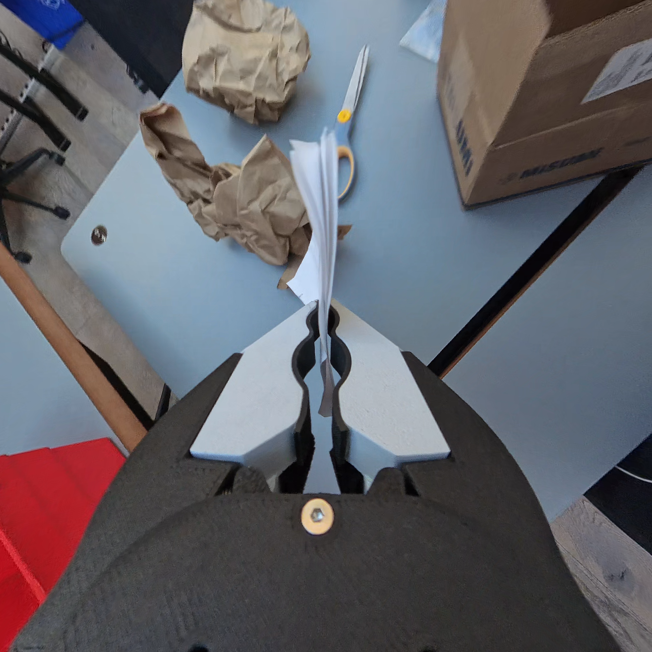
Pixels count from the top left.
Q: What depth does the camera see point column 43, row 525 at? Tell me briefly.
A: Roughly 183 mm.
Q: dist point column 332, row 33 to point column 532, row 312? Tell me briefly.
A: The distance is about 441 mm.
Q: Tell me how far into the scene point column 77, row 286 sits, measured from the camera. Tell me briefly.
A: Roughly 1527 mm.
Q: Is point column 127, row 168 or point column 332, row 33 the nearer one? Tell me briefly.
A: Looks like point column 332, row 33.
Q: Which object lies further away from the lens, point column 60, row 38 or point column 532, row 312? Tell me briefly.
A: I'd go with point column 60, row 38.
Q: Find the real distance, not the image one, between point column 43, row 525 and point column 77, row 286. Tell me briefly.
A: Around 1833 mm, point to point.
Q: Estimate the camera's range to point column 187, row 237. Tell me briefly.
A: Somewhere near 405 mm.
